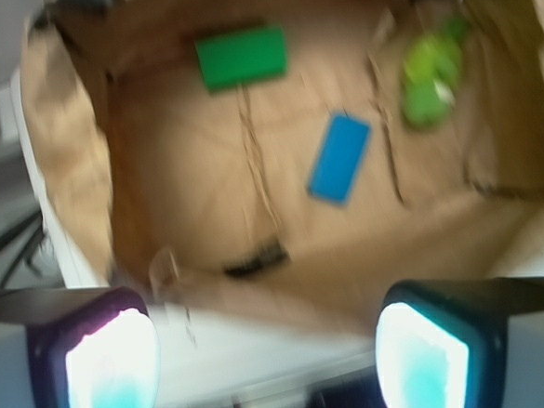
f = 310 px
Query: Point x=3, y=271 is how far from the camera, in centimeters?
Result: 25.3
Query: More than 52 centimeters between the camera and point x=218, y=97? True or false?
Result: false
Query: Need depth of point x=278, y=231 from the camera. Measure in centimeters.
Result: 25.8
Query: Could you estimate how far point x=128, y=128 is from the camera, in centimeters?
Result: 24.6
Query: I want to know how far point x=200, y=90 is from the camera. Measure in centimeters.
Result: 25.5
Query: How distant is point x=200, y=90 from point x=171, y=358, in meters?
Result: 0.227
